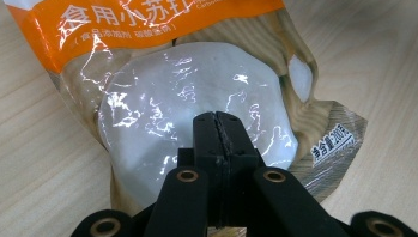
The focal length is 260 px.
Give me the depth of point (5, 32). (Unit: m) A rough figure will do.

~0.15 m

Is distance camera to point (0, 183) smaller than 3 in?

no

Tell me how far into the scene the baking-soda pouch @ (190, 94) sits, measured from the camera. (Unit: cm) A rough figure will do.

~10 cm

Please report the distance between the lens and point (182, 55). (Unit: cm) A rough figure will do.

~11 cm

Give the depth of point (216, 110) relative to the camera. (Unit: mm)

~102 mm

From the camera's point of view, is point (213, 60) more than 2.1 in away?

yes

